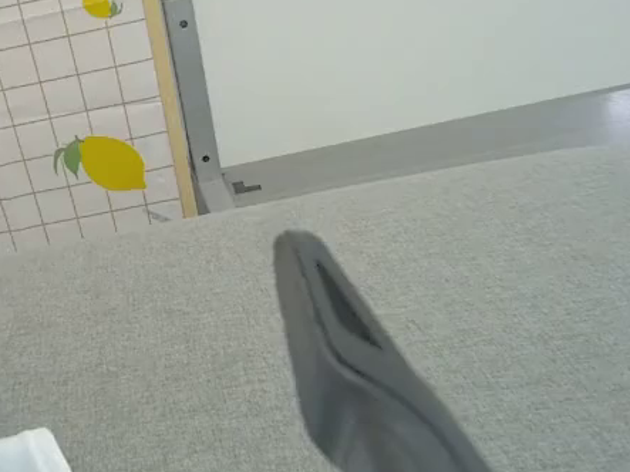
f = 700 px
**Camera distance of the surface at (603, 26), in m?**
Approximately 1.193 m

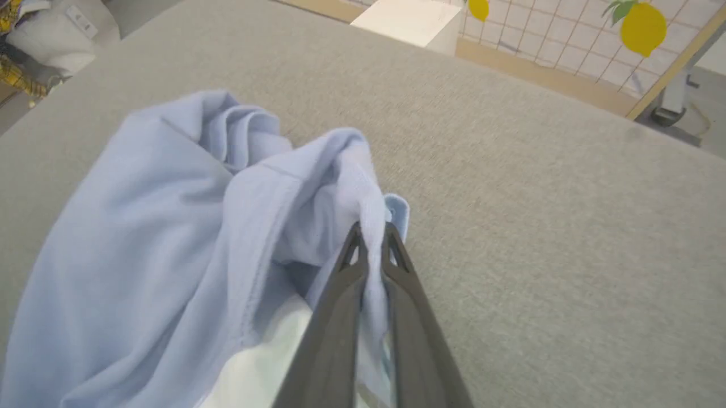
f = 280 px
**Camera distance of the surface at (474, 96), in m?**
Approximately 0.247 m

